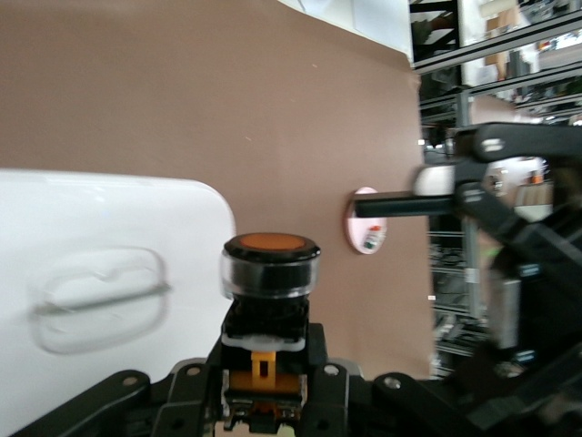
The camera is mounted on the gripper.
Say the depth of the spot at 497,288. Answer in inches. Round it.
Looks like 7 in.
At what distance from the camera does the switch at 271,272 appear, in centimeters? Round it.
11 cm.
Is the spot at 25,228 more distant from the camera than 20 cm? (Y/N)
Y
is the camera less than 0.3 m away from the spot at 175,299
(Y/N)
N
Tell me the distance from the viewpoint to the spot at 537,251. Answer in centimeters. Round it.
It's roughly 17 cm from the lens.
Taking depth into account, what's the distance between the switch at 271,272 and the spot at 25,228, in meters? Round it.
It comes to 0.28 m.
